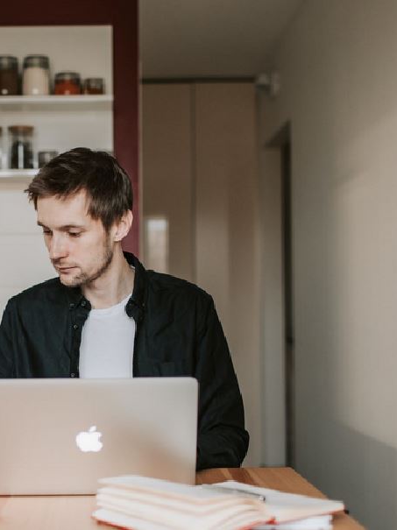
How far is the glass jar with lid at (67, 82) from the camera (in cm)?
362.9
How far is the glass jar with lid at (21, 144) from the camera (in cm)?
360.9
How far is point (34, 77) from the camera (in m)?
3.648
